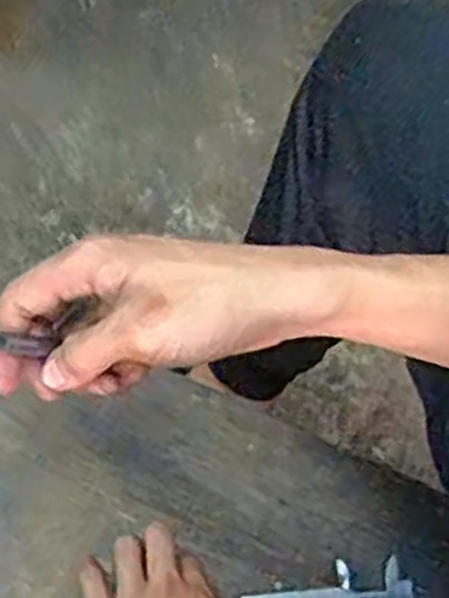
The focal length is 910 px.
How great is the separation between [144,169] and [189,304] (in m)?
0.645

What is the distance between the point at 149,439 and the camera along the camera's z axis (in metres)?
0.601

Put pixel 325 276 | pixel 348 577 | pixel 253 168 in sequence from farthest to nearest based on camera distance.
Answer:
pixel 253 168 > pixel 348 577 > pixel 325 276

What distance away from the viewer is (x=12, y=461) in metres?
0.580

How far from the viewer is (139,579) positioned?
1.638ft

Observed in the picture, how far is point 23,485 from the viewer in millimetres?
575

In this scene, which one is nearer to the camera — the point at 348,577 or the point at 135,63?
the point at 348,577

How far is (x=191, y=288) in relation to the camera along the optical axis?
0.371 meters

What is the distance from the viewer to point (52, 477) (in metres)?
0.580

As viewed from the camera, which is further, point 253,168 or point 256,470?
point 253,168

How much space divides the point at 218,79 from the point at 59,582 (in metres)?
0.675

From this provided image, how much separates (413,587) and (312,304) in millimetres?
265

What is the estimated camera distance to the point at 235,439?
1.993 feet

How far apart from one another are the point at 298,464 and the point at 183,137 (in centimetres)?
50.0

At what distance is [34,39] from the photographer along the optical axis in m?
1.035

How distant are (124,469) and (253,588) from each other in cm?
10.8

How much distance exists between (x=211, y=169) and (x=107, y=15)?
0.813ft

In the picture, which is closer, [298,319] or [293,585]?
[298,319]

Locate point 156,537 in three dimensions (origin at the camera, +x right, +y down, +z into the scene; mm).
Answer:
(-39, 137, 524)

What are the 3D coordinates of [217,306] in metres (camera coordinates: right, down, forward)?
(-0.003, 0.003, 0.373)

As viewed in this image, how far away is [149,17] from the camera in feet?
3.619

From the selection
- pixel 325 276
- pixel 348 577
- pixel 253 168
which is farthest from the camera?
pixel 253 168

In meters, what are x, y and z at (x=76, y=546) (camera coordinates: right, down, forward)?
(-0.092, 0.154, 0.563)
